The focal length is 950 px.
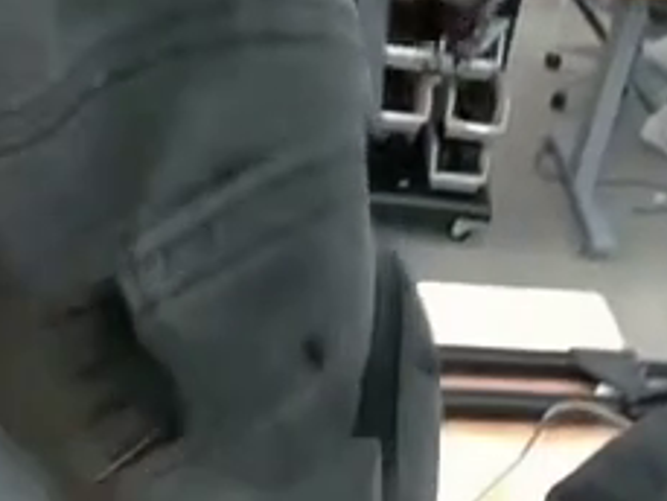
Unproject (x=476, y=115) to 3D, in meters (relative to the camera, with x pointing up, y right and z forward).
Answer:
(0.350, 0.379, 2.441)

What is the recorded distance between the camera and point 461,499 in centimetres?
68.3

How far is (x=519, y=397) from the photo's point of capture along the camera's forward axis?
0.766m

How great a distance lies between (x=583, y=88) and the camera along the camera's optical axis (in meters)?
3.462

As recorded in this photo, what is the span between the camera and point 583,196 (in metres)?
2.693

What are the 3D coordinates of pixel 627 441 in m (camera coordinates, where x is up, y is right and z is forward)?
(-0.112, 0.173, 0.526)

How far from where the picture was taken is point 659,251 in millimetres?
2664

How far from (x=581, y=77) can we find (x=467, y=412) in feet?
9.881

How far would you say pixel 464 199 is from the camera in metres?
2.500

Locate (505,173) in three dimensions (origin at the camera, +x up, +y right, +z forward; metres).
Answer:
(0.237, 0.541, 2.885)

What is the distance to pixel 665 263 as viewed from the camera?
260.6 centimetres

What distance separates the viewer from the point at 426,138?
245.8 centimetres

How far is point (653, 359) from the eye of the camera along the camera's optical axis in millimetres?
2224
